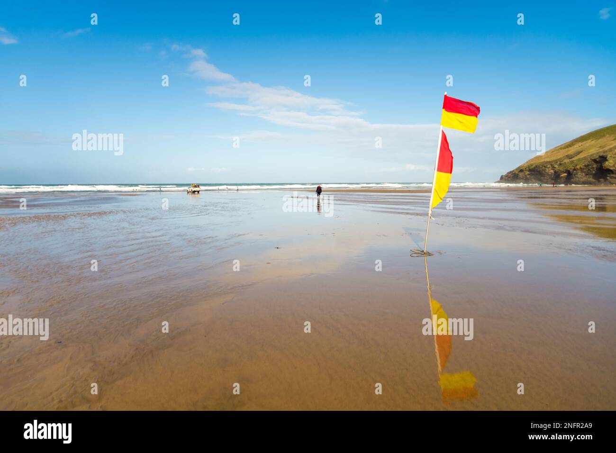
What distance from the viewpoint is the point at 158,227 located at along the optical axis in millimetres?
14461

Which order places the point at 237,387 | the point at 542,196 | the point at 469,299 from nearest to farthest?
the point at 237,387 → the point at 469,299 → the point at 542,196

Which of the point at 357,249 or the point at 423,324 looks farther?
the point at 357,249

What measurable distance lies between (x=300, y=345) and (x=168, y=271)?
4899mm

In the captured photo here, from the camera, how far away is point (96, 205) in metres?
28.7

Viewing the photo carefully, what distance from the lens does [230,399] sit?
3.09m

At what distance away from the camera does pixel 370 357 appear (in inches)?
149

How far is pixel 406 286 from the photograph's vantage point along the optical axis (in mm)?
6445

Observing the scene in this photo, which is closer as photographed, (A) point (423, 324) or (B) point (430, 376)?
(B) point (430, 376)

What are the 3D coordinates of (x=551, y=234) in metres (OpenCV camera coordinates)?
(10.74, 0.37, 12.40)

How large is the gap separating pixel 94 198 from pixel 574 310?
2026 inches

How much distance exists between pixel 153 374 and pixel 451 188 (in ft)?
289

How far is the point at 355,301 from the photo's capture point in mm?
5656

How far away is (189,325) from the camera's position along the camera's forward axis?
4.67 metres

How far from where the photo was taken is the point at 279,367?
11.8ft

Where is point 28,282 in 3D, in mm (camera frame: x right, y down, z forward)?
(-6601, 1316, 6637)

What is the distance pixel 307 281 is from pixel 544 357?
442 cm

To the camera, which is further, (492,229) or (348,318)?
(492,229)

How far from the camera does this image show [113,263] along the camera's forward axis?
819 cm

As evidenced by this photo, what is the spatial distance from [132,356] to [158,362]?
44 centimetres

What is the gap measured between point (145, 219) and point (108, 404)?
1727cm

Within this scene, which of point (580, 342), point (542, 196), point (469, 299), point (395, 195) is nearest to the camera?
point (580, 342)

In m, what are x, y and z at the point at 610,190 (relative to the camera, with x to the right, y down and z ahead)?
(54.81, -6.57, 50.88)
